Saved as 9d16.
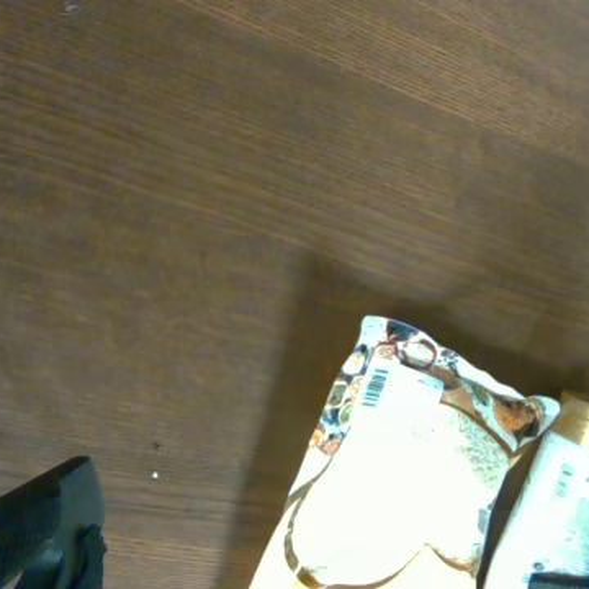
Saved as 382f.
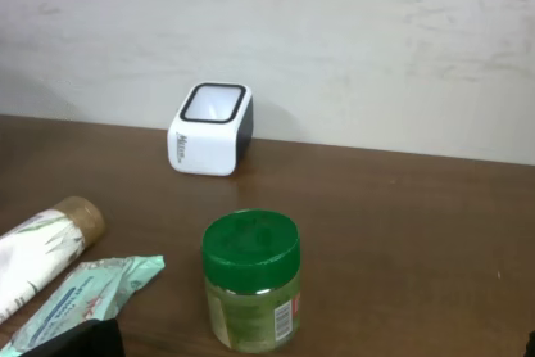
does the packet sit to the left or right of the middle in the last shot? left
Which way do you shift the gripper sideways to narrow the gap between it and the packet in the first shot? right
